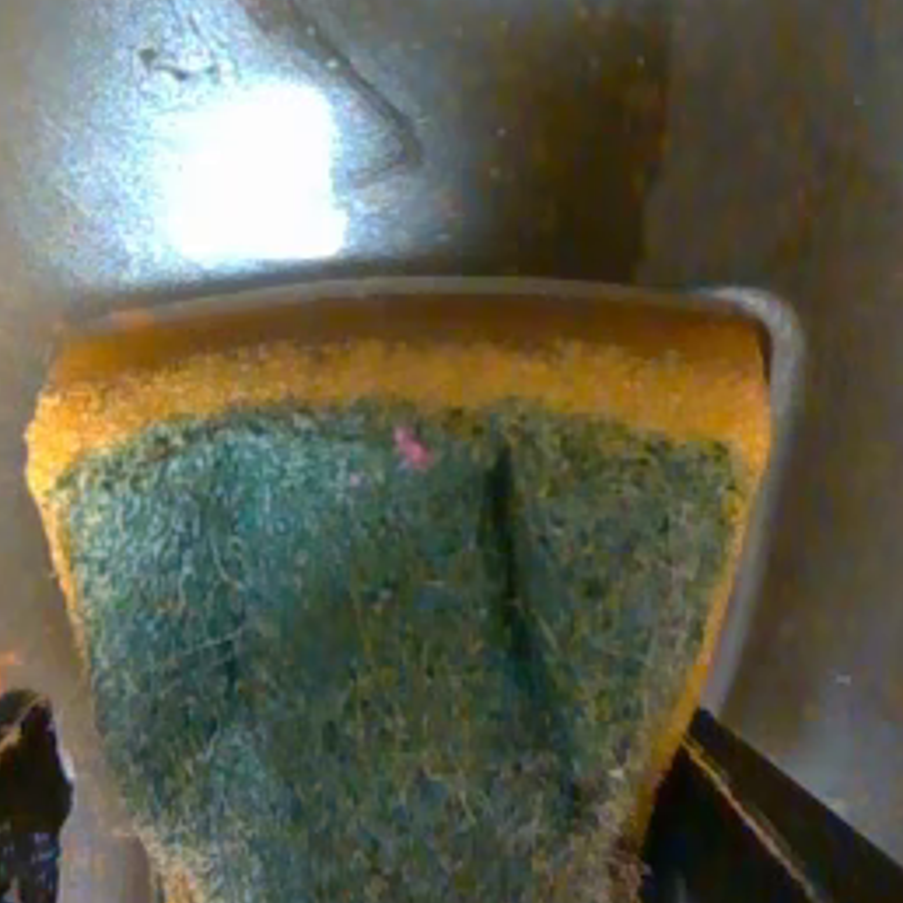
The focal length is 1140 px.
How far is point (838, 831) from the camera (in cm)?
6.8
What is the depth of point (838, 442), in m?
0.09
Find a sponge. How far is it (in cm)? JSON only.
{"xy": [393, 495], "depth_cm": 7.3}
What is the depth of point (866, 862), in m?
0.07
